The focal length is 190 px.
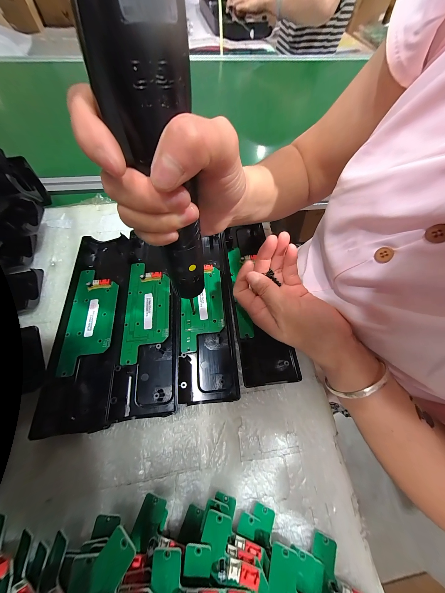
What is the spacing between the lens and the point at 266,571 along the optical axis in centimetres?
14.7

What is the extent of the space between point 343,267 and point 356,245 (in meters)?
0.021

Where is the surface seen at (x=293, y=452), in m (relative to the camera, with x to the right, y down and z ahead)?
(0.072, 0.159, 0.195)

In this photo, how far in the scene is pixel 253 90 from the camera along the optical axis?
728 millimetres

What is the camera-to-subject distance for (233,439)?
201mm

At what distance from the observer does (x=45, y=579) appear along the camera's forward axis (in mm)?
145

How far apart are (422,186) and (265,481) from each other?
0.884 feet

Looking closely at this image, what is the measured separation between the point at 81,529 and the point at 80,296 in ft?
0.758

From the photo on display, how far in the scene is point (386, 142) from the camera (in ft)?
0.478

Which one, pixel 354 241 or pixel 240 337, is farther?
pixel 240 337

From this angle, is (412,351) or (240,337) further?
(240,337)

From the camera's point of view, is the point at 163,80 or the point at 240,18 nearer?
the point at 163,80

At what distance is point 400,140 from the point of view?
13.9 centimetres

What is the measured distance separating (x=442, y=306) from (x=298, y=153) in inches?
9.70

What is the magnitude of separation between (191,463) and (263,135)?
1148 millimetres

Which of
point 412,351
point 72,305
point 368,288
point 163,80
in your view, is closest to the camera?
point 163,80

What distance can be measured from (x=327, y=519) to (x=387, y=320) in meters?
0.190

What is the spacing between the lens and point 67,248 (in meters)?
0.298

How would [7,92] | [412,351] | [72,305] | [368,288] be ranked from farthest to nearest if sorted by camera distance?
[7,92]
[72,305]
[368,288]
[412,351]

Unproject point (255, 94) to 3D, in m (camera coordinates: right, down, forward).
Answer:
(0.128, -0.780, 0.741)

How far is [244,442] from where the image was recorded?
0.199 m

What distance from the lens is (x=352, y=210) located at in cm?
15.8

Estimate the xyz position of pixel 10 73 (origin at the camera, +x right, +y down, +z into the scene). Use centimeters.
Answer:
(-70.4, -74.1, 63.6)
